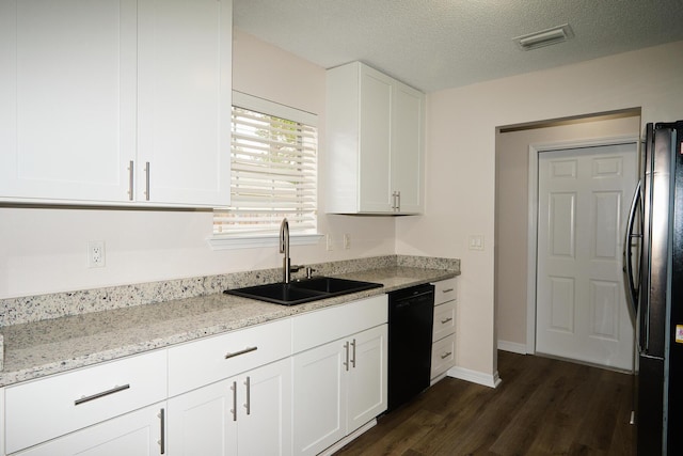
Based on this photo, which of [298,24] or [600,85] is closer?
[298,24]

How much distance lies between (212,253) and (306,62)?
5.04 ft

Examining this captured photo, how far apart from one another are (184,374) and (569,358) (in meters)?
3.71

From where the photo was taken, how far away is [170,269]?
6.87 feet

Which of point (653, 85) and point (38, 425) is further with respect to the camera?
point (653, 85)

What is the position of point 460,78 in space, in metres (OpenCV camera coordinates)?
(0.95, -1.19, 3.20)

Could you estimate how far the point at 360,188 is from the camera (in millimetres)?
2883

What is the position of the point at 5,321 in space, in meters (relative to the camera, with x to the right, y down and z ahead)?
(-1.30, 0.36, 1.55)

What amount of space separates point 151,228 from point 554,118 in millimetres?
2861

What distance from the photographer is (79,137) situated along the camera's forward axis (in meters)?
1.47

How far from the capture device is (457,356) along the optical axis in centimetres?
347

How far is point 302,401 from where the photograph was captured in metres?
2.01

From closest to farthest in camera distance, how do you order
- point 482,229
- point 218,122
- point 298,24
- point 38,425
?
point 38,425
point 218,122
point 298,24
point 482,229

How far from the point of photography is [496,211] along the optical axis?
3.31 meters

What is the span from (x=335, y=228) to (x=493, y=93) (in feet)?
5.54

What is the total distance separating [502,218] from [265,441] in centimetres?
329

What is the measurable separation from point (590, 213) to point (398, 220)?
69.8 inches

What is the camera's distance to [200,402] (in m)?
1.58

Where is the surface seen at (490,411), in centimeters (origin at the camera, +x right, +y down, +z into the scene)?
(106, 131, 285)

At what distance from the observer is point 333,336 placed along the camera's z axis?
7.14 feet

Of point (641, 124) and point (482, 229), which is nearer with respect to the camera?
point (641, 124)

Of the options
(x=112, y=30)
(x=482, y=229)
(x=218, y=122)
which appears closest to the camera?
(x=112, y=30)

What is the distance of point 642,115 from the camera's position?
2625 mm
